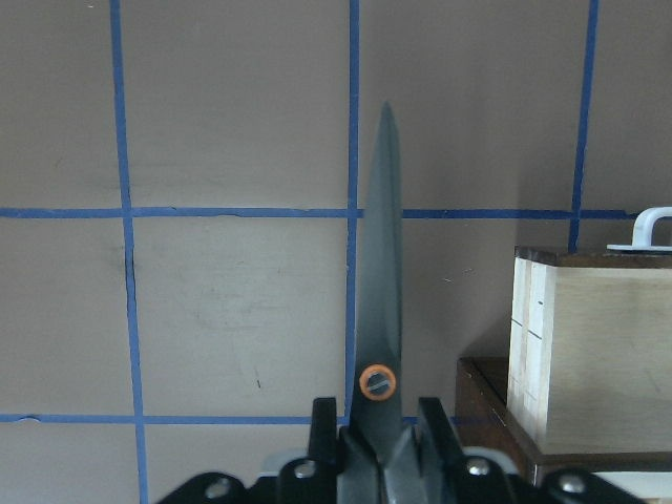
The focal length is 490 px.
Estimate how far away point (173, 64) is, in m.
0.50
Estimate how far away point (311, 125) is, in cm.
50.9
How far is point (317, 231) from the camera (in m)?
0.53
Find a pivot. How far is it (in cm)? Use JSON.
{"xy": [379, 380], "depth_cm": 14.1}
